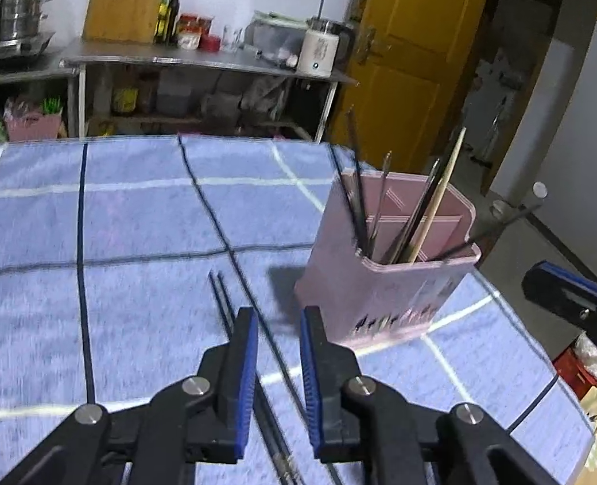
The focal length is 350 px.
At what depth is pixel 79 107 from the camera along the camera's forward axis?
3.196 feet

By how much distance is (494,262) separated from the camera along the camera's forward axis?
1.209 meters

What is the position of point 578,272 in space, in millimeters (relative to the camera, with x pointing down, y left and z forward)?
(110, -923, 891)

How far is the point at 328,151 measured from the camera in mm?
689

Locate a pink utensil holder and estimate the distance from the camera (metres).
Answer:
(388, 291), 0.288 metres

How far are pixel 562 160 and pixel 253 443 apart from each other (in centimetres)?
120.5

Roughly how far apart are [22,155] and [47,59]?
81.9 cm

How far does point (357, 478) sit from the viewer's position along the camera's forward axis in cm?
22.6

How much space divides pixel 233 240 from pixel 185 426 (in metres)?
0.344

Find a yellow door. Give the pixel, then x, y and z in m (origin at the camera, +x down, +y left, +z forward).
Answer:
(418, 39), at (-1.007, -0.624, 1.498)

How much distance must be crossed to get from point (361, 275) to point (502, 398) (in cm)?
23.6

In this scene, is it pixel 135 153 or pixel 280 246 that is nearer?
pixel 280 246

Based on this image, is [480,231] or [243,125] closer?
[243,125]

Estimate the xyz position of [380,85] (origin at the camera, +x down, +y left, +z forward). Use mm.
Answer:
(-765, -411, 1583)

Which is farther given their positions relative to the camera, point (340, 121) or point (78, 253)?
point (340, 121)

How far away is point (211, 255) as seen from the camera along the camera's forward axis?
376 mm

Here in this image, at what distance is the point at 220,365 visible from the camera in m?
0.090

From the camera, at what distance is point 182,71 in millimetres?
1364

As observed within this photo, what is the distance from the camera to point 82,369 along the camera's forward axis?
0.232 meters
